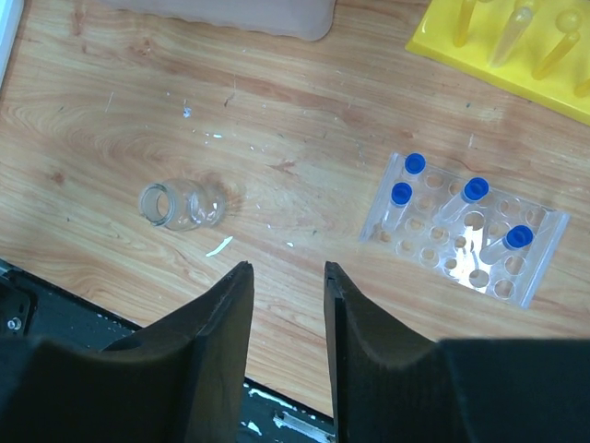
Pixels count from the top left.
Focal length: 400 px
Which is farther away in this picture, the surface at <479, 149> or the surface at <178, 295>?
the surface at <178, 295>
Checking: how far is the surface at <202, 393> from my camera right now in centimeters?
about 7.7 centimeters
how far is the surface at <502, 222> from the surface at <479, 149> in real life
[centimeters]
about 6.1 centimeters
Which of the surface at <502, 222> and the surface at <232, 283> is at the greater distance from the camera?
the surface at <502, 222>
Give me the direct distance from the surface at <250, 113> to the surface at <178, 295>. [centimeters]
about 19.3 centimeters
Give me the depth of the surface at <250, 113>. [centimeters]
about 37.2 centimeters
